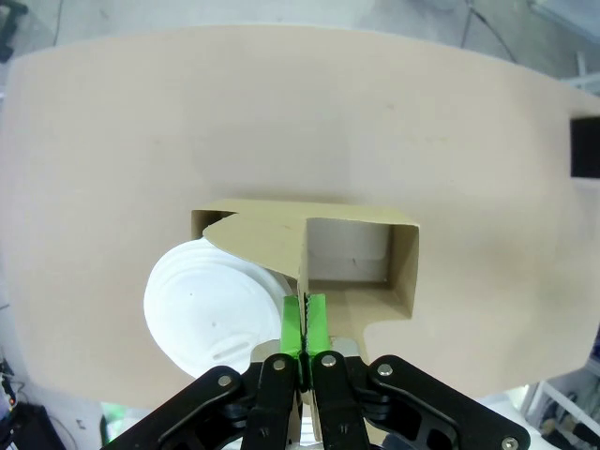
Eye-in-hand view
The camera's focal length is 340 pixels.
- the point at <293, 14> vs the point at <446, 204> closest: point at <446, 204>
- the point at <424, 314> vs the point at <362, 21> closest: point at <424, 314>
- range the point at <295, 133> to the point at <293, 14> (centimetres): 102.8
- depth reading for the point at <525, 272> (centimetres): 49.4
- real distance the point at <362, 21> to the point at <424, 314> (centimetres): 119.6
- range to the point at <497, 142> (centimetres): 45.9
